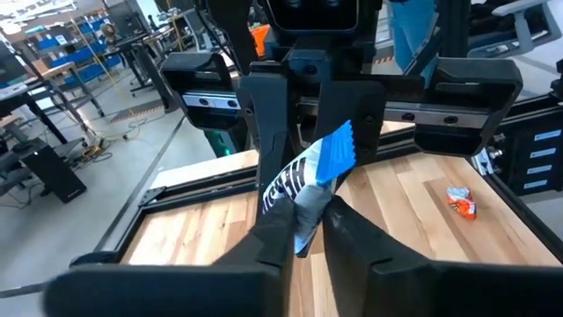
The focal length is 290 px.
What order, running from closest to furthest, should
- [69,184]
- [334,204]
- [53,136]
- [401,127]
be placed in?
[334,204], [401,127], [69,184], [53,136]

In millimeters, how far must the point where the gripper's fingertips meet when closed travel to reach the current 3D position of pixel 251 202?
534

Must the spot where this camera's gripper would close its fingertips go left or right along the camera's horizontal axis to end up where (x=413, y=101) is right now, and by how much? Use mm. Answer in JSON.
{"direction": "right", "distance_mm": 58}

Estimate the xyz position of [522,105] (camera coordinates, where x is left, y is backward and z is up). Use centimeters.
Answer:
(-50.1, -58.9, 11.6)

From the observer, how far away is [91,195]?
297.3 centimetres

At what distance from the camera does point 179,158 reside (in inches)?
119.37

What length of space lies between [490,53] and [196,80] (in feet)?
7.458

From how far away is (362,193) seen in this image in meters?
0.555

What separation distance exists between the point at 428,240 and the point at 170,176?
2.232ft

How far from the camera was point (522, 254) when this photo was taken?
373 mm

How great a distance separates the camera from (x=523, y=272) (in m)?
0.036

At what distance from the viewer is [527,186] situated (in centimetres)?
62.6

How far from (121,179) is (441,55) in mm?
3270

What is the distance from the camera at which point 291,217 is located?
84 mm

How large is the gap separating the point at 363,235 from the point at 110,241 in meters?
2.638

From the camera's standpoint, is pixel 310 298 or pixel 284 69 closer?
pixel 284 69

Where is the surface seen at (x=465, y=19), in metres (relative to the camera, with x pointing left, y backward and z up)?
(-0.295, -0.455, 0.228)

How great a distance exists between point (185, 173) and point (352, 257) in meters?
0.810

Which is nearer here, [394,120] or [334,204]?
[334,204]

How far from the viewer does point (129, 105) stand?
5.173 meters

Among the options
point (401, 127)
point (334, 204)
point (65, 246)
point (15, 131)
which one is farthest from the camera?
point (15, 131)

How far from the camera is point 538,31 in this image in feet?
5.605

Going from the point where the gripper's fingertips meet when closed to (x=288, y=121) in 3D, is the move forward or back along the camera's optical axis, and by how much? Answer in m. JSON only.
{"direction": "forward", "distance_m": 0.034}

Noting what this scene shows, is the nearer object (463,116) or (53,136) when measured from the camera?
(463,116)

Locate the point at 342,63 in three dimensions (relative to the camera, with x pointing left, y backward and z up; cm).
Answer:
(-3.2, -15.3, 5.2)

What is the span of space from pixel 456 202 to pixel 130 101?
5.866m

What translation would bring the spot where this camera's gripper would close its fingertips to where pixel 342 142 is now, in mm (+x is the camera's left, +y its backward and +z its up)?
(-11, 10, 26)
